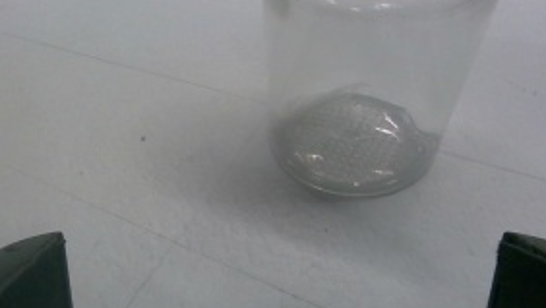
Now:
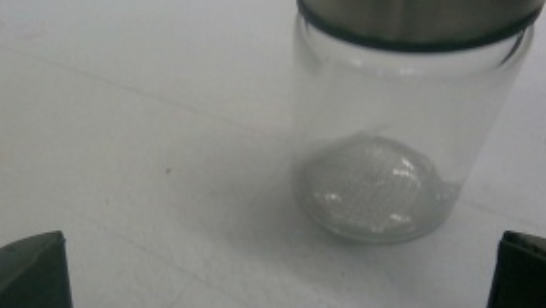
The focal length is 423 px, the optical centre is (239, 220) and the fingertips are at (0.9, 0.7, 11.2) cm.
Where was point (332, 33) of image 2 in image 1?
out of view
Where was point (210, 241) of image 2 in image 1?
[189, 206]
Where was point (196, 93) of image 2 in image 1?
[168, 60]
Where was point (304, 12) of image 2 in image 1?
out of view
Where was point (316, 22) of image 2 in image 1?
out of view
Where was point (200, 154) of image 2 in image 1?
[175, 120]
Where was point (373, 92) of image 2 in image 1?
[348, 40]
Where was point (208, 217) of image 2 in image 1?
[186, 183]
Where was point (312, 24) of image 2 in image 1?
out of view
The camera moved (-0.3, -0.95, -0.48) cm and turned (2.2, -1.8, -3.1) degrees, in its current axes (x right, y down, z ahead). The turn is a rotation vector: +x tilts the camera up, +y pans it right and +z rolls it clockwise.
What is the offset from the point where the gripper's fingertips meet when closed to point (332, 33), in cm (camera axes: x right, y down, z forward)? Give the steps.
Same point in image 1: out of view, so can't triangulate
Depth ~ 12.6 cm
Right of the camera = (x - centre x) * depth / focal length = (332 - 239) * 12.6 / 423 = 2.8 cm
Down from the camera = (y - centre y) * depth / focal length = (33 - 220) * 12.6 / 423 = -5.6 cm
From the fingertips = (right, down, depth) - fingertips = (2.8, -5.6, 12.6) - (0.9, 0.7, 11.2) = (1.9, -6.3, 1.4) cm
Would the fingertips close on that exact spot? no
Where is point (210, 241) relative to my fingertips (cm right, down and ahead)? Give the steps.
Same point in image 1: (189, 206)
Lens distortion: small
Corrected for the turn = (189, 206) rotated by (-2.2, 1.8, 3.1) degrees = (203, 220)
Disparity in y = 220 - 241 = -21 px
Pixels from centre = 220 - 220 = 0 px
Depth = (focal length * move down - pixels from centre * move ahead) / disparity = (423 * (-0.95) - 0 * (-0.48)) / (-21) = (-401.85 - 0) / (-21) = -401.85 / (-21) = 19.1 cm
Right of the camera = (x - centre x) * depth / focal length = (210 - 239) * 19.1 / 423 = -1.3 cm
Down from the camera = (y - centre y) * depth / focal length = (241 - 220) * 19.1 / 423 = 0.9 cm
From the fingertips = (right, down, depth) - fingertips = (-1.3, 0.9, 19.1) - (0.9, 0.7, 11.2) = (-2.2, 0.2, 7.9) cm
Would the fingertips close on that exact spot? no
